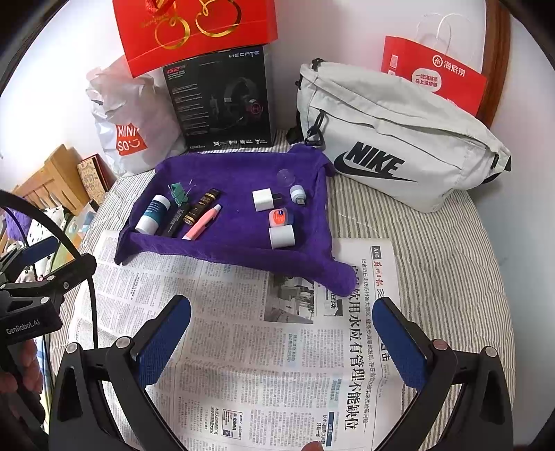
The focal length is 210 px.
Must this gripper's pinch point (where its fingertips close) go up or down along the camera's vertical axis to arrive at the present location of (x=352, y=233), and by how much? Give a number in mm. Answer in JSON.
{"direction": "up", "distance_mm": 40}

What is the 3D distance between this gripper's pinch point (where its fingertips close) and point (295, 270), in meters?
0.139

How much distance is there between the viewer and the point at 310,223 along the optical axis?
31.9 centimetres

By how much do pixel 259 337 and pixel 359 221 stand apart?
227 mm

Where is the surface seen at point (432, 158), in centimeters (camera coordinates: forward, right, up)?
(24.9, 22.8, 11.8)

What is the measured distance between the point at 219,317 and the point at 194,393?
0.108m

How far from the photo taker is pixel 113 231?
341 mm

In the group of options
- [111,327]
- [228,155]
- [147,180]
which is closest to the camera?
[111,327]

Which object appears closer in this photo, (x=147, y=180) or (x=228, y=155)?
(x=228, y=155)

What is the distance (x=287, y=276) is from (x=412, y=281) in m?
0.182

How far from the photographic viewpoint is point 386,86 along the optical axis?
255 mm

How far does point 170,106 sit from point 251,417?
0.579m

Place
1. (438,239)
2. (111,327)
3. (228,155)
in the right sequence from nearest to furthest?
(111,327)
(438,239)
(228,155)

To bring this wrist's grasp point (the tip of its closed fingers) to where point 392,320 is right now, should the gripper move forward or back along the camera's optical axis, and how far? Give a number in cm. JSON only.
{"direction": "back", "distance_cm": 4.7}

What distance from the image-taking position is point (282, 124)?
0.493 metres

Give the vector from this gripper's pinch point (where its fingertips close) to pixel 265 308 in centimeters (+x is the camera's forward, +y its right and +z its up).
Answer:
(12.6, -2.2, -5.5)

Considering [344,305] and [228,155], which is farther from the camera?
[228,155]

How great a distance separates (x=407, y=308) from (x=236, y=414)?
25.1 centimetres

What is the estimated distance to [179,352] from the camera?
220mm

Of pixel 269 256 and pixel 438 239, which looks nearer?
pixel 269 256

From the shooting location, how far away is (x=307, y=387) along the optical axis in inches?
7.51

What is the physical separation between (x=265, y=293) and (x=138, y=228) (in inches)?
9.18

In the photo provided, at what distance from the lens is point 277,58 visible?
13.76 inches

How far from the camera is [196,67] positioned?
29.0 centimetres

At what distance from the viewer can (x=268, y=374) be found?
7.91 inches

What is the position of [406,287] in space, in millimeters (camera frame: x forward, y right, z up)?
(254, 173, -72)

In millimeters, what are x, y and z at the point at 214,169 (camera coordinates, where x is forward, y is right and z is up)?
(399, -135, 134)
